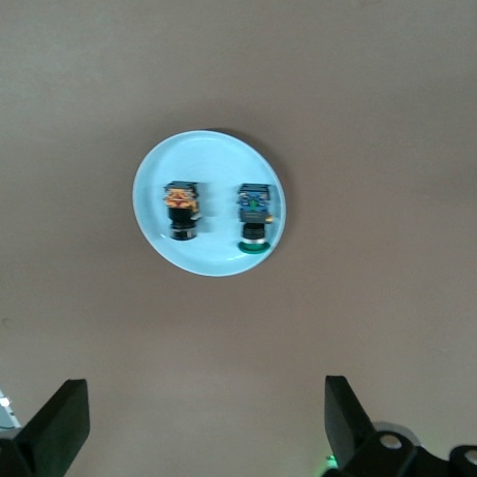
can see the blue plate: yep
